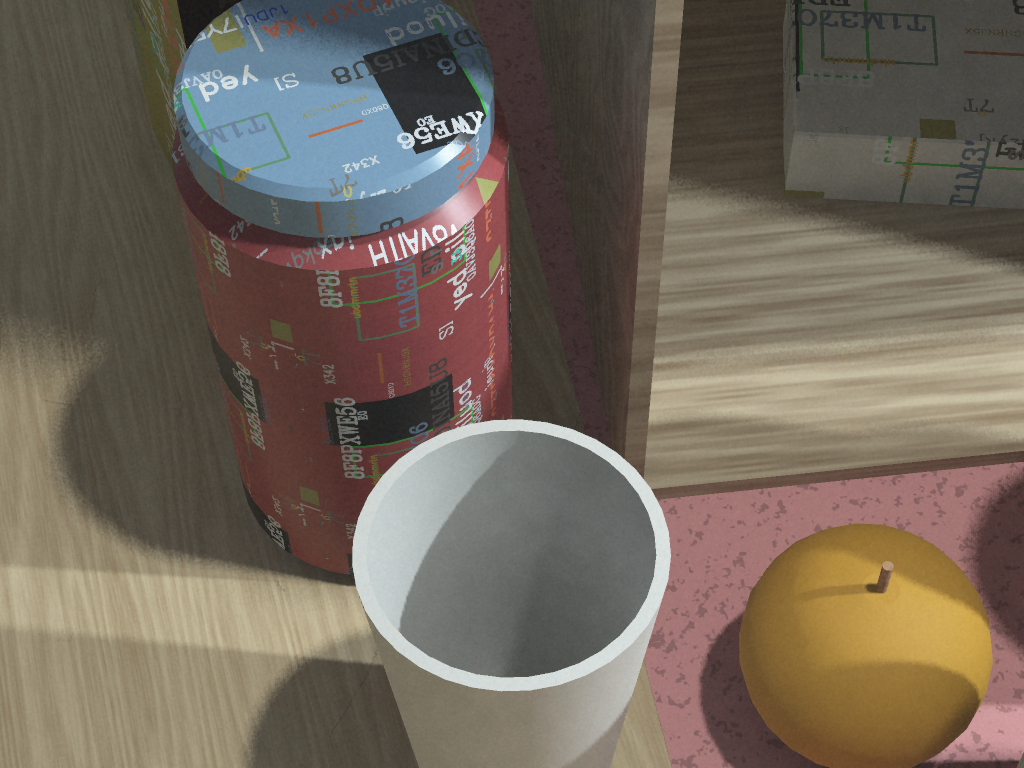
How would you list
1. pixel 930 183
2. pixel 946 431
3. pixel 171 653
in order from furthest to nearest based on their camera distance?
pixel 930 183, pixel 946 431, pixel 171 653

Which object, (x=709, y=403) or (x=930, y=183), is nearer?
(x=709, y=403)

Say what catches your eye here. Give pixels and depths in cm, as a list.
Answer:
- cup [512,593]: 44.8 cm

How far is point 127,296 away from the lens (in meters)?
0.56

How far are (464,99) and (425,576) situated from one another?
109mm

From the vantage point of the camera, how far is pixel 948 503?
0.51 meters

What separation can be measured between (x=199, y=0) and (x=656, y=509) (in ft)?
0.59

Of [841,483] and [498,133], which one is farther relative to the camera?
[841,483]

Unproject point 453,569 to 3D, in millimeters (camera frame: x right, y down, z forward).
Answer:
(-14, 43, 435)

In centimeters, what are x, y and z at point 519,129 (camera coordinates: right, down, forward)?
(0.2, -8.1, 59.8)

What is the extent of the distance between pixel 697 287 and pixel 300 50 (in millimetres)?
182

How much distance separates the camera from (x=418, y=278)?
40.3cm

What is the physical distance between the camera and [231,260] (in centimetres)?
40.2

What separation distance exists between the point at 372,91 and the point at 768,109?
227mm

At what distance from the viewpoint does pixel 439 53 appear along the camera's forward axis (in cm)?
40.4

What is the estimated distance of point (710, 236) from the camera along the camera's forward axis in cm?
56.3

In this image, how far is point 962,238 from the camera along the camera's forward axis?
22.10 inches

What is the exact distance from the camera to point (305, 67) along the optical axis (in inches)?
15.81
